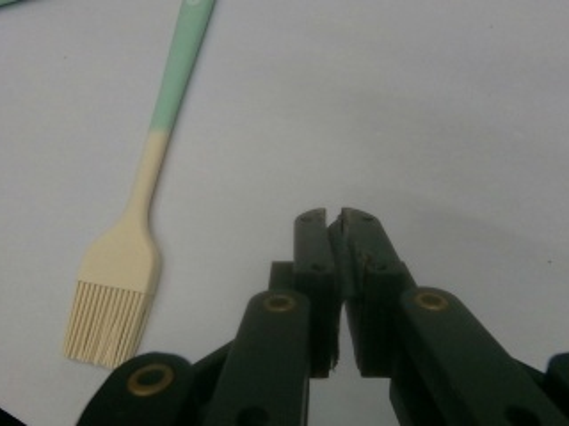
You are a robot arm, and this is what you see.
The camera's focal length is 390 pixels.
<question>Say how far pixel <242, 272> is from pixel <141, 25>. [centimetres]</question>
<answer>13.7</answer>
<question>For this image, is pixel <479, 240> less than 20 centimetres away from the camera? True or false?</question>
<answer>True</answer>
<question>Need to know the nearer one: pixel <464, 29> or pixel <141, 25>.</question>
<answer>pixel <464, 29></answer>
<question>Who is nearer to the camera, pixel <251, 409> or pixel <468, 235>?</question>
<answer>pixel <251, 409></answer>
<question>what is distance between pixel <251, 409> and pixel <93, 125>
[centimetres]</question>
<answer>17.3</answer>
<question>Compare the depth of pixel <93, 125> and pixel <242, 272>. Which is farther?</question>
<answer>pixel <93, 125></answer>
